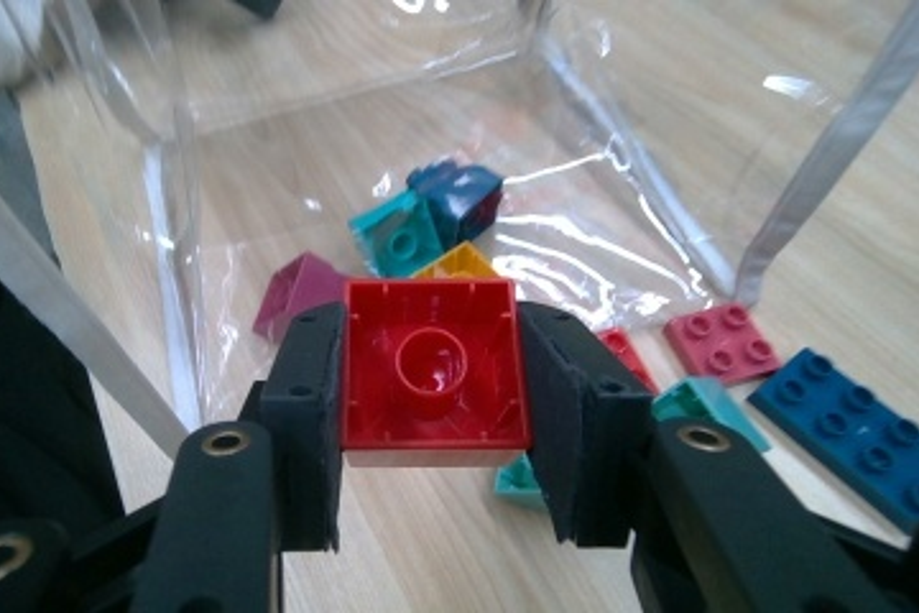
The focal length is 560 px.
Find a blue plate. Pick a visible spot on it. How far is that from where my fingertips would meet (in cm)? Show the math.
Where the fingertips would meet: pixel (425, 339), depth ≈ 11.2 cm
Blue plate: pixel (851, 427), depth ≈ 20.0 cm
Forward = object depth - fingertip depth = 20.0 - 11.2 = 8.8 cm
Right of the fingertips ≈ 16.2 cm
Down from the fingertips ≈ 3.8 cm
Distance = √(forward² + right² + down²) = √(8.8² + 16.2² + 3.8²) = 18.8 cm
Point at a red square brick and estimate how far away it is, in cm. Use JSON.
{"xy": [430, 366], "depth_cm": 10.5}
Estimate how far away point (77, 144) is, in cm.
32.9
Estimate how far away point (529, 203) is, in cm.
27.7
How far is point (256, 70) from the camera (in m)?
0.351
